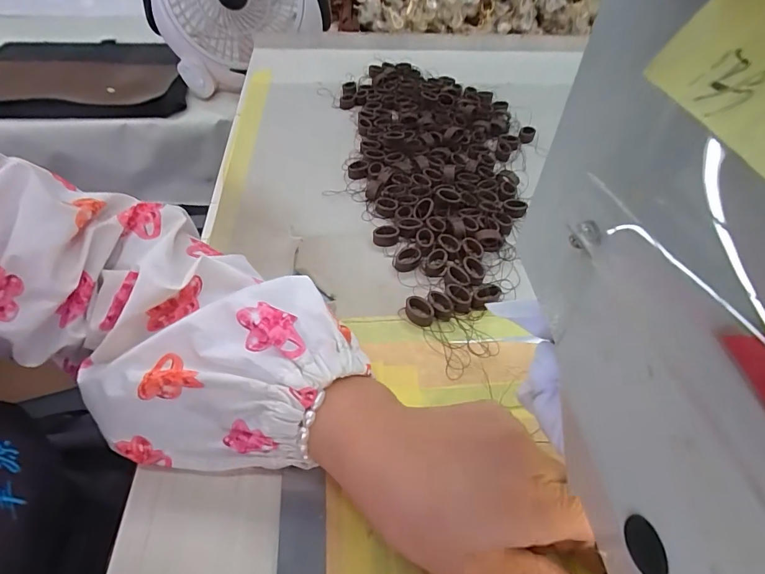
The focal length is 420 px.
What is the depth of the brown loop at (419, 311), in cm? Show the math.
Edges: (419, 296), (419, 326)
True span ≈ 2.0 cm
Span in pixels = 326 - 296 = 30 px
Distance = focal length * true span / span in pixels = 420 * 2.0 / 30 = 28.0 cm
